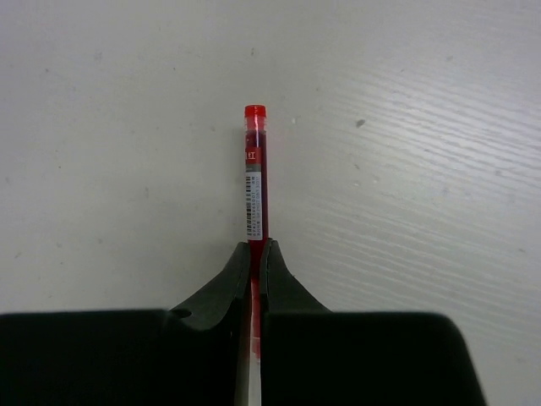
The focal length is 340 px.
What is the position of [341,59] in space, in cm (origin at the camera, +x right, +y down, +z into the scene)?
(3.4, -7.3, 16.6)

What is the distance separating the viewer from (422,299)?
0.17 meters

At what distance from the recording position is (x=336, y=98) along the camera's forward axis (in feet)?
0.55

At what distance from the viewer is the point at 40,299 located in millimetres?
197

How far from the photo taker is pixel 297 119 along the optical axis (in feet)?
0.56

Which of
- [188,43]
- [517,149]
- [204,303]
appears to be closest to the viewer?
[204,303]

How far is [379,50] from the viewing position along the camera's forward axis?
0.537 feet

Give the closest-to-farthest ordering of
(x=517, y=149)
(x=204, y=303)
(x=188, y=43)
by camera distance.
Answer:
(x=204, y=303) < (x=517, y=149) < (x=188, y=43)

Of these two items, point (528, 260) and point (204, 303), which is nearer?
point (204, 303)

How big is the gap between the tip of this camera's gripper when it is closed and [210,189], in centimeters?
4.9

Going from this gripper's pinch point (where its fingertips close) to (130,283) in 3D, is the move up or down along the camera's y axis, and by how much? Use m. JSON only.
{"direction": "down", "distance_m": 0.025}

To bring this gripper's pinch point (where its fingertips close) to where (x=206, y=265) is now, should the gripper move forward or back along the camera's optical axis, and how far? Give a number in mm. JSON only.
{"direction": "forward", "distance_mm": 32}

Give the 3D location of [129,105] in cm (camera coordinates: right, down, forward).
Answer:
(-7.9, -5.5, 18.3)

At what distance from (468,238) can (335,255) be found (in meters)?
0.07

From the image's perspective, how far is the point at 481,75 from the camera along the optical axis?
0.517 ft

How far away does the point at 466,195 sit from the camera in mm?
161

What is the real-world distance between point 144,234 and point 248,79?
0.332ft

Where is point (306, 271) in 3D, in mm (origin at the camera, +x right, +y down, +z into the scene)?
(18, 34, 174)

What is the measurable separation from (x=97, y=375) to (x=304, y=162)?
150 millimetres

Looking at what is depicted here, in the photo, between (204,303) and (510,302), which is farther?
(510,302)

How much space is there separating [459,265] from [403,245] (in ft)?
0.09

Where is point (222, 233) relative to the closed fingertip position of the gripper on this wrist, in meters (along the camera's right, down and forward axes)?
(-0.021, -0.004, 0.030)

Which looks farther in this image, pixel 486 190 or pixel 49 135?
pixel 49 135

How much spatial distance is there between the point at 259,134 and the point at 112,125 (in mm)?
92

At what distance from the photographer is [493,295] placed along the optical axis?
161mm

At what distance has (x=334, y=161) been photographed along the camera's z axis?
0.17 meters
